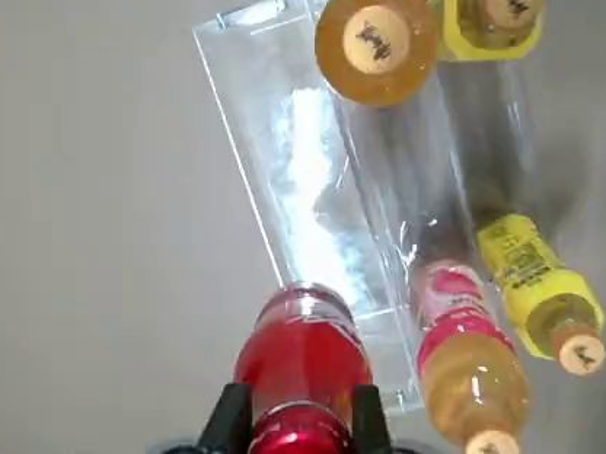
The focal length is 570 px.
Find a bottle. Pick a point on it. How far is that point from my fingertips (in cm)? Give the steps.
Where the fingertips would meet: at (304, 412), depth ≈ 15.6 cm
Bottle: at (554, 309), depth ≈ 39.2 cm
Ahead = object depth − fingertip depth = 39.2 − 15.6 = 23.6 cm
Right of the fingertips ≈ 16.1 cm
Down from the fingertips ≈ 0.5 cm
Straight-line distance = √(ahead² + right² + down²) = √(23.6² + 16.1² + 0.5²) = 28.6 cm
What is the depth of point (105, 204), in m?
0.591
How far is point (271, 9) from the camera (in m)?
0.356
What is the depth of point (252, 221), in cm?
58.5
